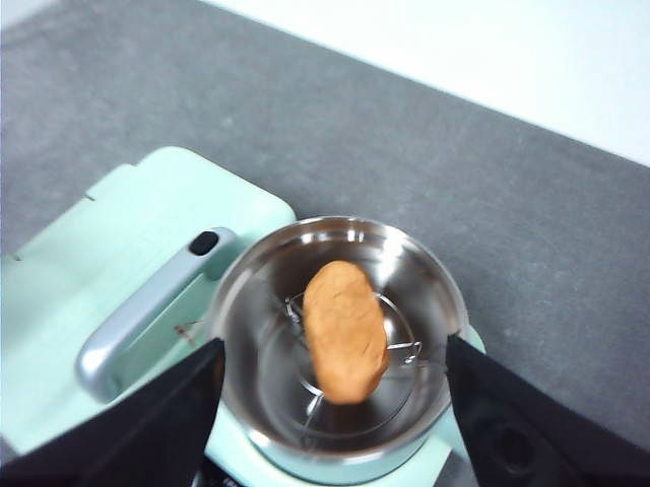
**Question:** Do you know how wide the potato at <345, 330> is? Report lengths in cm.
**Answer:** Probably around 4.7cm.

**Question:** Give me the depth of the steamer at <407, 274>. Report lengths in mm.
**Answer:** I'd say 296mm.

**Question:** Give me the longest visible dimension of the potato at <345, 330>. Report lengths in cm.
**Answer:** around 8.8cm

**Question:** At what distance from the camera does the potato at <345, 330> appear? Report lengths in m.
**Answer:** The camera is 0.271m from the potato at <345, 330>.

